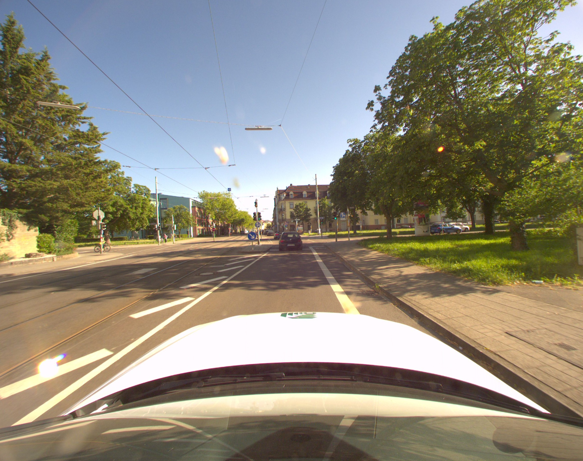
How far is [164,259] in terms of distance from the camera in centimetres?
1272

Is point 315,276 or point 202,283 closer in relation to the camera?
point 202,283

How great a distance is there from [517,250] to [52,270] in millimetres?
21931

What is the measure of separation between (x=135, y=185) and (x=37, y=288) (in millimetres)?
36201

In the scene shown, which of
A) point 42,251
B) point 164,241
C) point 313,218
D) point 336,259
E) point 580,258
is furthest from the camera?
point 313,218

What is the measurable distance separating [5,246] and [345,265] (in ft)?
71.4

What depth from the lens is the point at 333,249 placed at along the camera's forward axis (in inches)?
571

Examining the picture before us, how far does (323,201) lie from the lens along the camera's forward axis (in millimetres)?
60368

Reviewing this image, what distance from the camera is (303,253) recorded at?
13632 millimetres

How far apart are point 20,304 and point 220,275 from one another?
4.45m

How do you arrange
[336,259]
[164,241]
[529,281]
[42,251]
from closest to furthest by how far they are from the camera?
[529,281]
[336,259]
[42,251]
[164,241]

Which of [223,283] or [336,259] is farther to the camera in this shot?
[336,259]

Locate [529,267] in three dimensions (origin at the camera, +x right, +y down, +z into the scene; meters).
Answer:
(6.49, 1.06, 6.05)

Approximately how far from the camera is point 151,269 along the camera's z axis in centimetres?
945

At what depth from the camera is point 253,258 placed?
1149cm

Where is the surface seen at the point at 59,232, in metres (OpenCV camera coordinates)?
(-19.30, 0.24, 17.81)

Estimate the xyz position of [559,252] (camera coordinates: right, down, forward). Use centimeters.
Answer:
(945, 82, 780)

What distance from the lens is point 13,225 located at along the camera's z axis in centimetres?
1462

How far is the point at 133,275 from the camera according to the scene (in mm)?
7949

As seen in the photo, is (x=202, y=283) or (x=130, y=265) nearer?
(x=202, y=283)

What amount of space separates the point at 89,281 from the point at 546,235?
1411cm

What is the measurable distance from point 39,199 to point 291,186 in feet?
214

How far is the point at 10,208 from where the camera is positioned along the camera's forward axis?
631 inches
